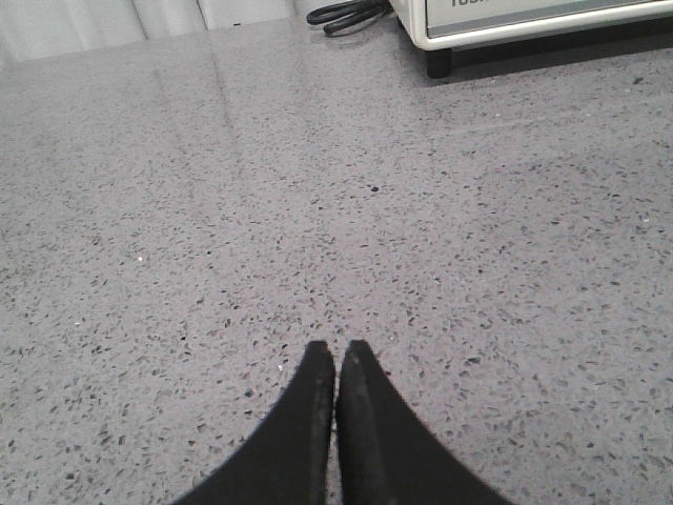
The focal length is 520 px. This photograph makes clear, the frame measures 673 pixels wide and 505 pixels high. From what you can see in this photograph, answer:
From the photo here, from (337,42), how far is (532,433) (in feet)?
1.40

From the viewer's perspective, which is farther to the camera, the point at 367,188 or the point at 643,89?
the point at 643,89

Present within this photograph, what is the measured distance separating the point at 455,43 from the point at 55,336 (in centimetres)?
27.5

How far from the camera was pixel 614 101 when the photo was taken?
30.1 centimetres

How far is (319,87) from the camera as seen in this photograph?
401mm

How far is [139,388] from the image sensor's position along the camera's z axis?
0.18m

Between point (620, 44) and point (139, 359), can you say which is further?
point (620, 44)

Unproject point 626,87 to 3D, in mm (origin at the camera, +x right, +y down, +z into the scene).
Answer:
(172, -86, 312)

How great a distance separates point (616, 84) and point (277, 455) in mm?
328

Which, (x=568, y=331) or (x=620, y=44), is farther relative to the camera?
(x=620, y=44)

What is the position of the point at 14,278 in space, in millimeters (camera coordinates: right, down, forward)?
(-155, 22, 251)

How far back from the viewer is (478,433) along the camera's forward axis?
14.8cm

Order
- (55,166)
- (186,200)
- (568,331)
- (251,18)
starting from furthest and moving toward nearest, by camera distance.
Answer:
(251,18)
(55,166)
(186,200)
(568,331)

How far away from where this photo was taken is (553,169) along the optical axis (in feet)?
0.83

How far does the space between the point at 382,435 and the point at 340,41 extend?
1.531 ft

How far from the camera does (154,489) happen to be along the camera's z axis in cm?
15.0

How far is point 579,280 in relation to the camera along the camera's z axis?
19.0 cm

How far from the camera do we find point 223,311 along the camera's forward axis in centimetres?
20.7

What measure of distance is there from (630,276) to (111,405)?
0.19m

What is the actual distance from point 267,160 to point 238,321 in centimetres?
13.5

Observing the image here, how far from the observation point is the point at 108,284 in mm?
234

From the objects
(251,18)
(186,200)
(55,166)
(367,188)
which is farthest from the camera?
(251,18)

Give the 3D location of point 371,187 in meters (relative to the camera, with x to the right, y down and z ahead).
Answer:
(0.018, -0.022, 0.266)
